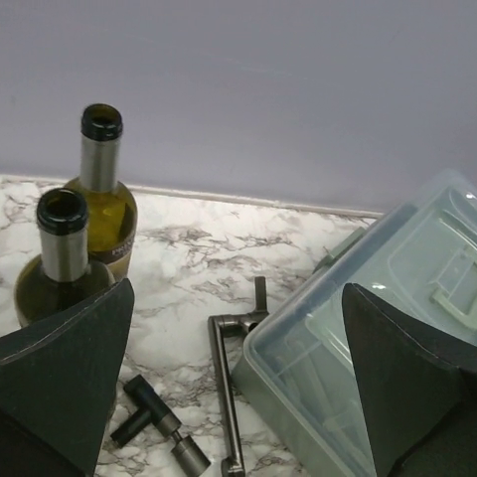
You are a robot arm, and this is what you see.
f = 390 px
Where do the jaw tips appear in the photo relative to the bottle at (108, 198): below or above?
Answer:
below
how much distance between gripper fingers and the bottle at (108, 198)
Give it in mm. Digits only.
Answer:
222
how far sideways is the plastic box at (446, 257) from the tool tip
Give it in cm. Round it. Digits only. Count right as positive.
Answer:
23
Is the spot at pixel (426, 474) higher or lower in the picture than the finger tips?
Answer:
lower
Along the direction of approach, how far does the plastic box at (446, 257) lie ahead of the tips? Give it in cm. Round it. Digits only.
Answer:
19
